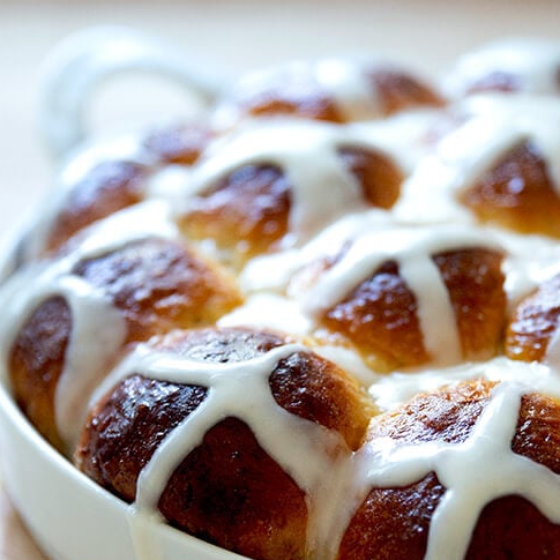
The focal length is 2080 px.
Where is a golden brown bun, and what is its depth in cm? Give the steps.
Location: (225, 450)
Endpoints: (80, 443), (356, 446)
Size in the image = √((356 − 80)² + (446 − 443)²) = 276 px
True size ≈ 6.8 cm
Distance = focal length × true size ÷ size in the image = 2080 × 6.8 ÷ 276 = 51.2 cm
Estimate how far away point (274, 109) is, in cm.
66.2
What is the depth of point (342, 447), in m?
0.510
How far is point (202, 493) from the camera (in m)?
0.504
